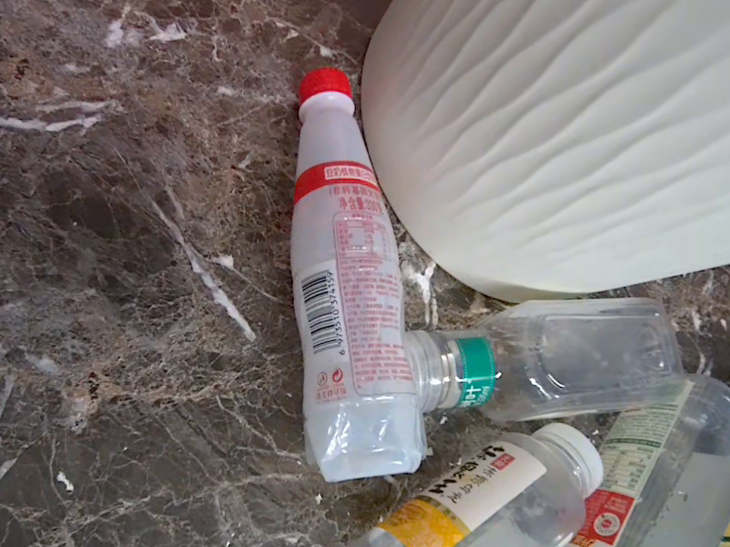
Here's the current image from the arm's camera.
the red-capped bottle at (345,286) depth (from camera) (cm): 25.7
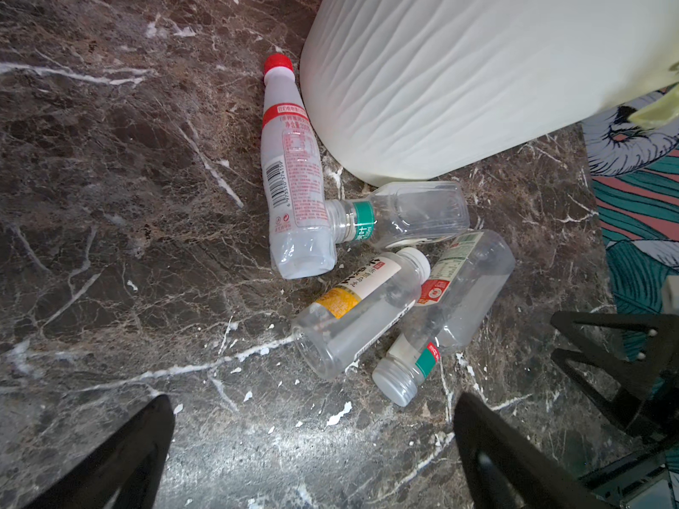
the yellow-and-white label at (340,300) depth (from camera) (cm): 24.4
